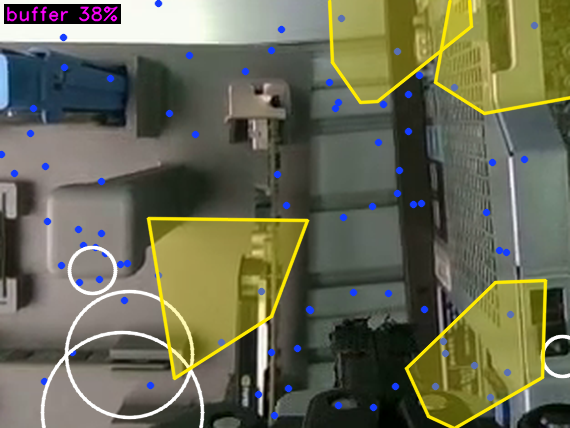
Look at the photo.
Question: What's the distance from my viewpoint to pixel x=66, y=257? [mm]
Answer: 234 mm

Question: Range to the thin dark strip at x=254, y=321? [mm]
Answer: 300 mm

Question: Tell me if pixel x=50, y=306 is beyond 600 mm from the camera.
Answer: No

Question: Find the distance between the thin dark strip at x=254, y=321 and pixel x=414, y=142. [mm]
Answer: 120 mm

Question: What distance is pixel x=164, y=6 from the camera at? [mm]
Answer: 366 mm

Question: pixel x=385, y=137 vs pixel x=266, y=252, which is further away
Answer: Pixel x=385, y=137

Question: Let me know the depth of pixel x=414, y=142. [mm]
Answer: 350 mm

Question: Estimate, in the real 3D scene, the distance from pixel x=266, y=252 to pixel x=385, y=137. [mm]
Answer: 108 mm

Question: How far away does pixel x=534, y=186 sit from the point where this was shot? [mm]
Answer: 200 mm

